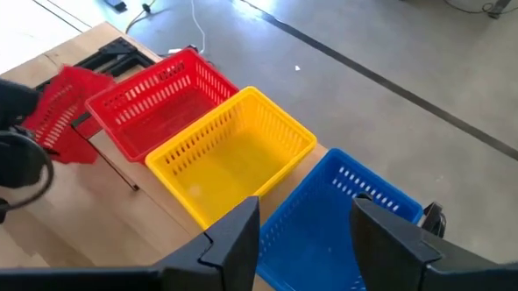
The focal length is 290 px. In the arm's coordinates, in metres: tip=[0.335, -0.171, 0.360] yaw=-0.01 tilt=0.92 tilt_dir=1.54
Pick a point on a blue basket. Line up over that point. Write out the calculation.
Blue basket: at (308, 266)
Where the gripper would land: (286, 281)
Gap right in the picture ≈ 0.027 m
Gap up in the picture ≈ 0.024 m
Picture right, in the arm's axes = (cos(yaw), sin(yaw)) = (cos(-0.01), sin(-0.01)) = (1.000, -0.010)
Picture up, in the arm's axes = (-sin(yaw), cos(yaw)) = (0.010, 1.000)
Move = gap right × picture right + gap up × picture up = 0.027 × (1.000, -0.010) + 0.024 × (0.010, 1.000) = (0.027, 0.024) m
Target = tip + move = (0.335, -0.171) + (0.027, 0.024) = (0.362, -0.147) m
Length of the move = √(0.027² + 0.024²) = 0.036 m
Lined up before moving (within 0.02 m)? 0.036 ≥ 0.02, so no
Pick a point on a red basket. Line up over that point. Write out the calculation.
Red basket: at (76, 83)
Where the gripper would land: (286, 281)
Gap right in the picture ≈ -0.264 m
Gap up in the picture ≈ 0.226 m
Picture right, in the arm's axes = (cos(yaw), sin(yaw)) = (cos(-0.01), sin(-0.01)) = (1.000, -0.010)
Picture up, in the arm's axes = (-sin(yaw), cos(yaw)) = (0.010, 1.000)
Move = gap right × picture right + gap up × picture up = -0.264 × (1.000, -0.010) + 0.226 × (0.010, 1.000) = (-0.262, 0.229) m
Target = tip + move = (0.335, -0.171) + (-0.262, 0.229) = (0.073, 0.058) m
Length of the move = √((-0.262)² + 0.229²) = 0.348 m
Lined up before moving (within 0.02 m)? 0.348 ≥ 0.02, so no
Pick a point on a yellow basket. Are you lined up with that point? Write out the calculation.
Yellow basket: at (226, 159)
Where the gripper would land: (286, 281)
Gap right in the picture ≈ -0.072 m
Gap up in the picture ≈ 0.148 m
Picture right, in the arm's axes = (cos(yaw), sin(yaw)) = (cos(-0.01), sin(-0.01)) = (1.000, -0.010)
Picture up, in the arm's axes = (-sin(yaw), cos(yaw)) = (0.010, 1.000)
Move = gap right × picture right + gap up × picture up = -0.072 × (1.000, -0.010) + 0.148 × (0.010, 1.000) = (-0.071, 0.149) m
Target = tip + move = (0.335, -0.171) + (-0.071, 0.149) = (0.264, -0.022) m
Length of the move = √((-0.071)² + 0.149²) = 0.165 m
Lined up (within 0.02 m)? 0.165 ≥ 0.02, so no
